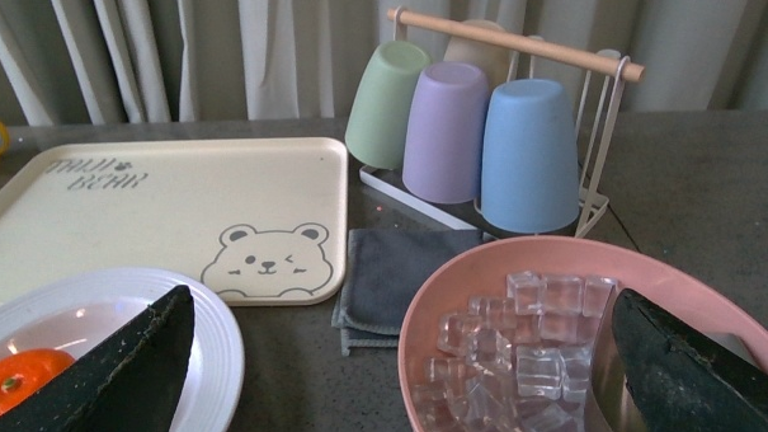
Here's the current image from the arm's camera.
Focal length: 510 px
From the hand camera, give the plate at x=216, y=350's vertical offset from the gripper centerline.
Down 193 millimetres

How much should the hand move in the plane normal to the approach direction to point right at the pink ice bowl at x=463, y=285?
Right 56 millimetres, then down 143 millimetres

